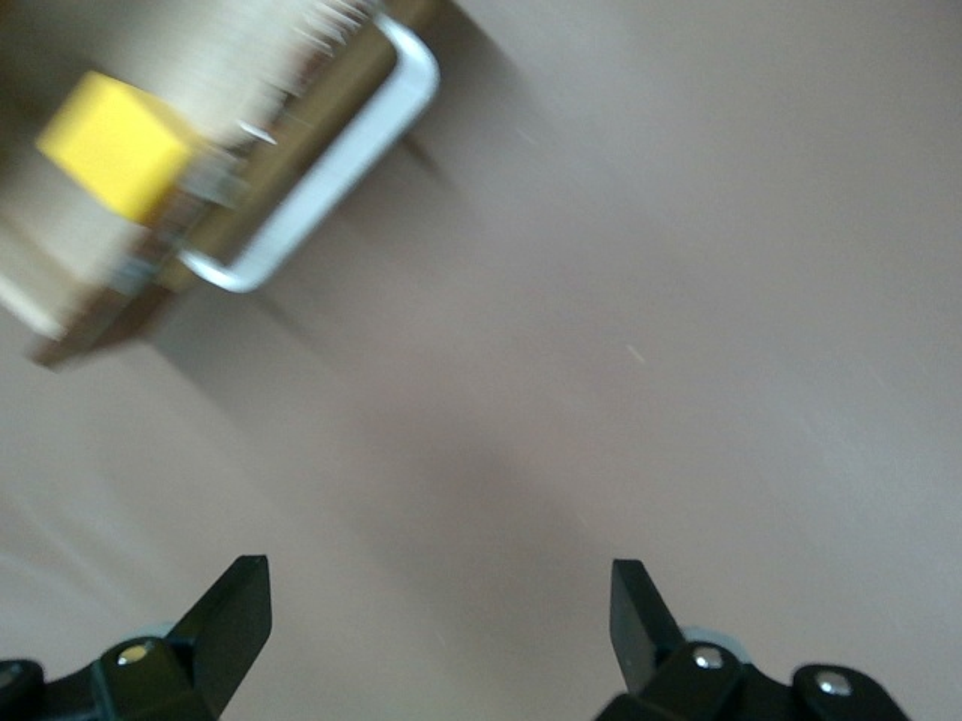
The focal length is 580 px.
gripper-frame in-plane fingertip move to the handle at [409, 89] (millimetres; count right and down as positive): (-28, -188)
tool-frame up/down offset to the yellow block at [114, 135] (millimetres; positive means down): -156
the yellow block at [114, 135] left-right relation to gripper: left
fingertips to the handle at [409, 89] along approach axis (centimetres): 17.0
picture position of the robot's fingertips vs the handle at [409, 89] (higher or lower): lower
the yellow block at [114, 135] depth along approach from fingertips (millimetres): 139
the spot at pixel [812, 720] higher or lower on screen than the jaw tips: lower
